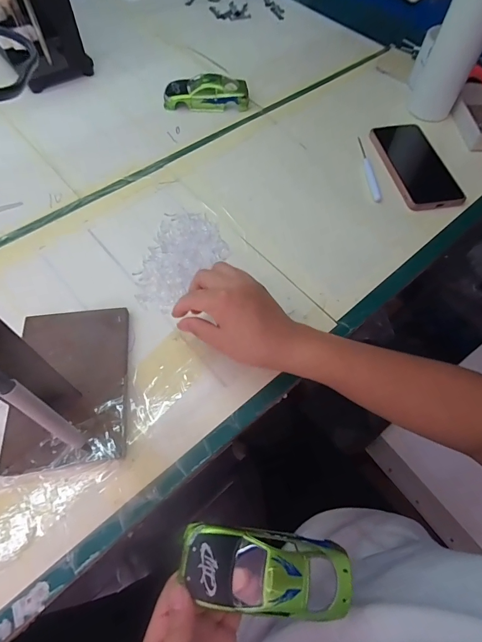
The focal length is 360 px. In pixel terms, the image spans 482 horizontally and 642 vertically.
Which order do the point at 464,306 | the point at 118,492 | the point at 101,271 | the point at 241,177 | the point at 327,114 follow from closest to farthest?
1. the point at 118,492
2. the point at 101,271
3. the point at 241,177
4. the point at 327,114
5. the point at 464,306

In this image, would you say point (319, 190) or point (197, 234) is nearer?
point (197, 234)

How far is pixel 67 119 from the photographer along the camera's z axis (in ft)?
1.740

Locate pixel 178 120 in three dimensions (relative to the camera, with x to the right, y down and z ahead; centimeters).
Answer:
(-9.3, -30.1, 53.9)

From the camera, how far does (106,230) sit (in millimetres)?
434

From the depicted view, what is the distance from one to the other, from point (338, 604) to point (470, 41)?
0.649 metres

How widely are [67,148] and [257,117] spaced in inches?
11.11

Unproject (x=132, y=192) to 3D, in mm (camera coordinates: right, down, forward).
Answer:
(-140, -166, 465)

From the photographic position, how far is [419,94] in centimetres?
54.6

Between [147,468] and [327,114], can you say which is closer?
[147,468]

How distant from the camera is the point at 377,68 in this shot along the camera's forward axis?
0.625 m

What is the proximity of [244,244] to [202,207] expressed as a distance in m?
0.079

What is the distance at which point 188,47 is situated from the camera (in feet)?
2.094

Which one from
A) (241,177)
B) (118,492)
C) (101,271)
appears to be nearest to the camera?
(118,492)

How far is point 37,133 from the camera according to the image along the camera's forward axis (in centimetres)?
51.0

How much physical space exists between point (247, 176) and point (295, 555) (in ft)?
1.412

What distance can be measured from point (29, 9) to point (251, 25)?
0.392 metres

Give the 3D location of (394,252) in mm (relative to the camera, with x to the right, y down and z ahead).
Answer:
(182, -82, 427)

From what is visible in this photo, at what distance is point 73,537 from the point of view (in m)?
0.282

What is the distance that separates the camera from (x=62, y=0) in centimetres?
50.3

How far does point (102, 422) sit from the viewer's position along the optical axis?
316mm

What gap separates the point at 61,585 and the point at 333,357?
273 mm

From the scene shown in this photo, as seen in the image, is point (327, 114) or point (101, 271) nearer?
point (101, 271)
